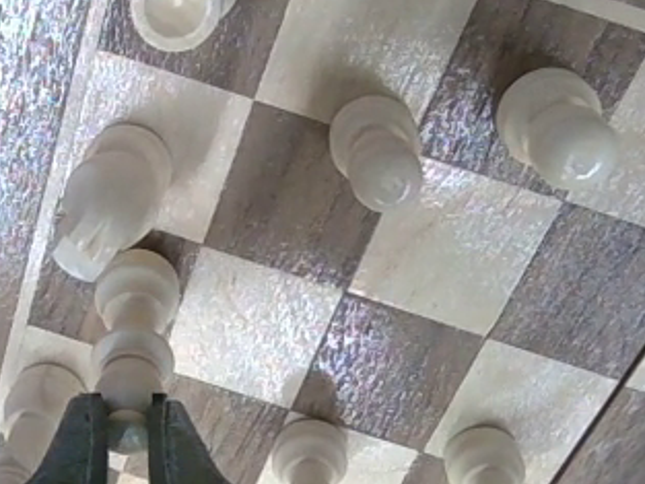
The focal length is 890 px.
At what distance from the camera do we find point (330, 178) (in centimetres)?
17.1

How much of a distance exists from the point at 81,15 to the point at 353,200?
0.060 meters

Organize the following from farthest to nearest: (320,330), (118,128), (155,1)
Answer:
1. (320,330)
2. (118,128)
3. (155,1)

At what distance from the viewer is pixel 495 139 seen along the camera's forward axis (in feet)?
0.555

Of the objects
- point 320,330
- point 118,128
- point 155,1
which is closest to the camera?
point 155,1

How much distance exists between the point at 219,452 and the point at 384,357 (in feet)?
0.141

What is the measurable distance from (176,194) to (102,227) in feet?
0.124

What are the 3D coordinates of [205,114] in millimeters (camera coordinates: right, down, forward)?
(-22, -23, 165)

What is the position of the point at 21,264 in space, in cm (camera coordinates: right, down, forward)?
(-6.2, 0.4, 17.6)

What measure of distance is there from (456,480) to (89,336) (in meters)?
0.083

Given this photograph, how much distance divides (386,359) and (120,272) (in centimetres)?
5.8

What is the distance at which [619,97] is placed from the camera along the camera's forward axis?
16.7 centimetres

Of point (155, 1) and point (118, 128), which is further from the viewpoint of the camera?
point (118, 128)

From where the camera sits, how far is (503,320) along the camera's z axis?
18.4 centimetres

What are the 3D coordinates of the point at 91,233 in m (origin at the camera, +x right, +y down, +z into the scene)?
(-0.036, -0.001, 0.134)

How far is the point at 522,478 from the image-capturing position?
188 millimetres

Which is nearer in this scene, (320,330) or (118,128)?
(118,128)

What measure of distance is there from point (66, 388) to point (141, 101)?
0.066 m

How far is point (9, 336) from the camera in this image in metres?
0.183

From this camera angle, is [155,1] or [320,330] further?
[320,330]

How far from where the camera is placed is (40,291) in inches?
7.03

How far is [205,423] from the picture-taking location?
19.3 cm

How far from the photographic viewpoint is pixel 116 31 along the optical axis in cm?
15.8
